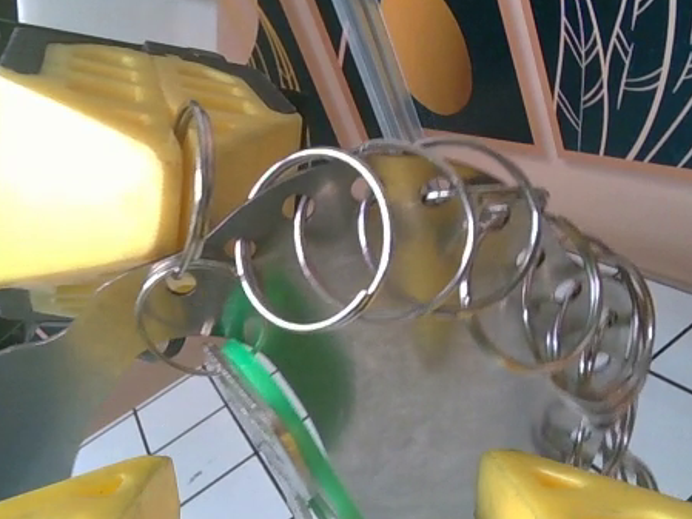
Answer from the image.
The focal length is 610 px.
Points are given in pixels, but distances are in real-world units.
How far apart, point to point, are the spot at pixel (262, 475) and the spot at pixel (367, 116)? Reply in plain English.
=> The segment joining the spot at pixel (262, 475) and the spot at pixel (367, 116) has a length of 50.6 cm.
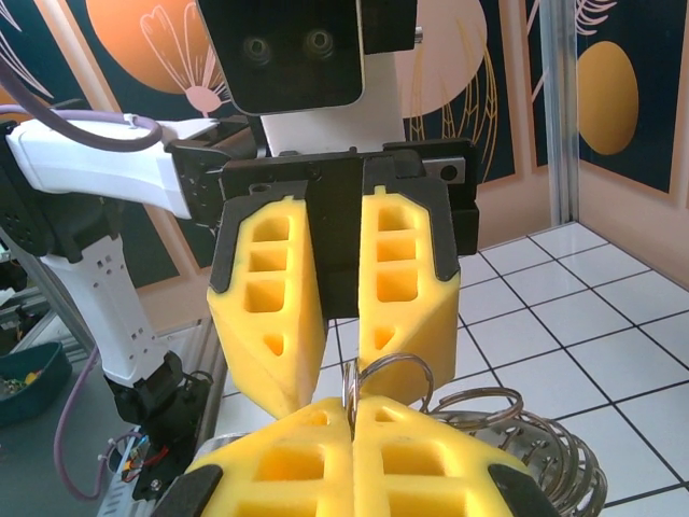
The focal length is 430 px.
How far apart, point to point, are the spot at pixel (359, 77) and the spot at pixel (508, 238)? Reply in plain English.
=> The segment joining the spot at pixel (359, 77) and the spot at pixel (508, 238) has a length of 84.0 cm.
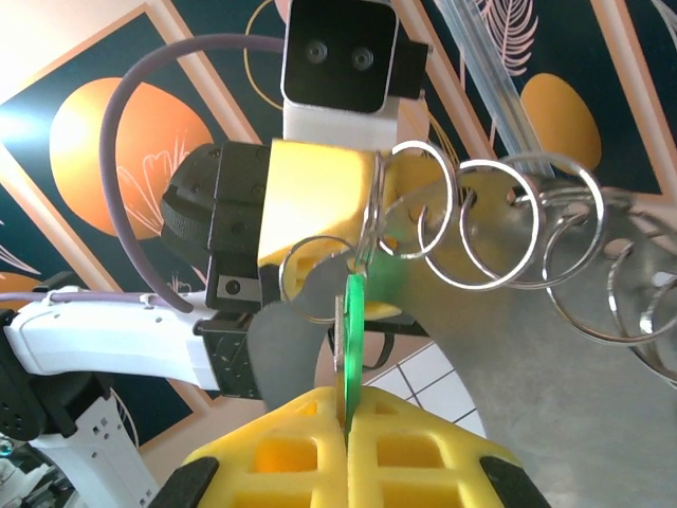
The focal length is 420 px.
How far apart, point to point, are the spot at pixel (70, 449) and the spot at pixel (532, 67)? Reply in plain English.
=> The segment joining the spot at pixel (70, 449) and the spot at pixel (532, 67) has a length of 76.5 cm.
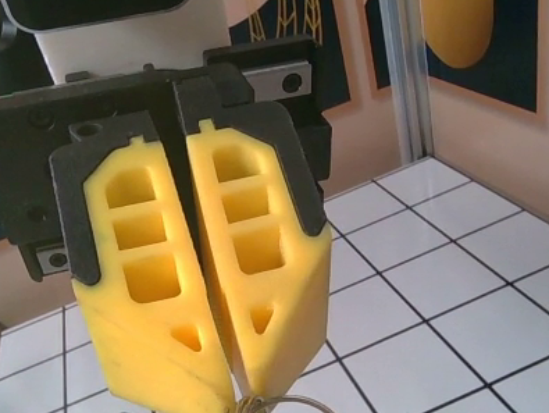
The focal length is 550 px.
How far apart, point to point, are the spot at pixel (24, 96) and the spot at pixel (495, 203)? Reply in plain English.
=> The segment joining the spot at pixel (24, 96) and the spot at pixel (495, 203) has a length of 68.5 cm.
